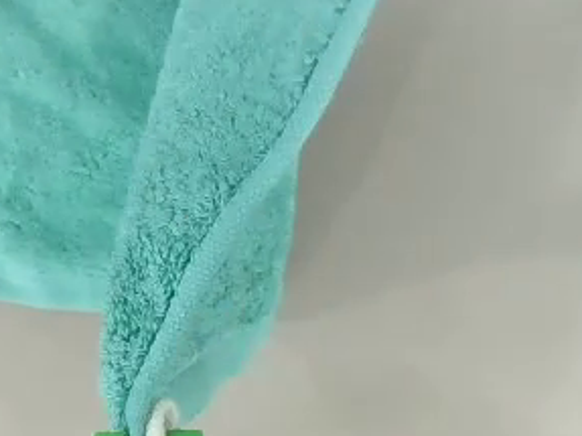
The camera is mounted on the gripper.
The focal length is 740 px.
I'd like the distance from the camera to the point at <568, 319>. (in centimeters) 33.3 centimeters.
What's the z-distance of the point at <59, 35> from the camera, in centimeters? 29.3 centimeters.
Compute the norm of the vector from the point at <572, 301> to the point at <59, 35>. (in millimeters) 259 millimeters.
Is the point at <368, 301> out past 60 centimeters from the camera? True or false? False.
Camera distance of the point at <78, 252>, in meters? 0.320 meters.
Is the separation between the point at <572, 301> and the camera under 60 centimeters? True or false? True.
